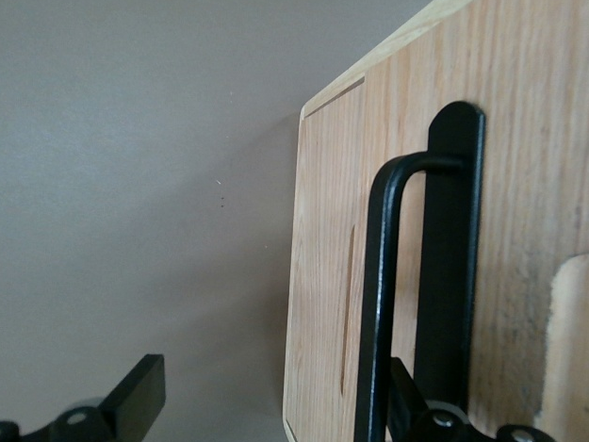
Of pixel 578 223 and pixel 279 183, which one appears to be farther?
pixel 279 183

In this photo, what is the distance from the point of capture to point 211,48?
0.348 metres

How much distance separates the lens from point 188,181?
351mm

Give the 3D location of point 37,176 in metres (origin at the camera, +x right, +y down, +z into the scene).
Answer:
(-0.220, -0.038, 0.312)

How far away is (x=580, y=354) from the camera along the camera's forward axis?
0.321ft

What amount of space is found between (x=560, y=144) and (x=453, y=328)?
7.4 centimetres

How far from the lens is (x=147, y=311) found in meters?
0.348

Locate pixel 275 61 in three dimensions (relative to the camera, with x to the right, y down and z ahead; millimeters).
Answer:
(-19, -160, 368)

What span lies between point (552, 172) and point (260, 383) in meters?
0.354

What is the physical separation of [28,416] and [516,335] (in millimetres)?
396

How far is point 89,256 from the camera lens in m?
0.329

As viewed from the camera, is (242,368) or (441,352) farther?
(242,368)

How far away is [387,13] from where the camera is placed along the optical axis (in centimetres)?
39.9

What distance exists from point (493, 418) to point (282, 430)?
12.82 inches

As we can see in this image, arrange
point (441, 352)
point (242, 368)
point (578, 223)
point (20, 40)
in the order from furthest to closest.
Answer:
point (242, 368)
point (20, 40)
point (441, 352)
point (578, 223)

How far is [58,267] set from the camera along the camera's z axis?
322 millimetres

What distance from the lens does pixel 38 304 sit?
31.9 centimetres

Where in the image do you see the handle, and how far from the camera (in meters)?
(379,306), 0.129 meters
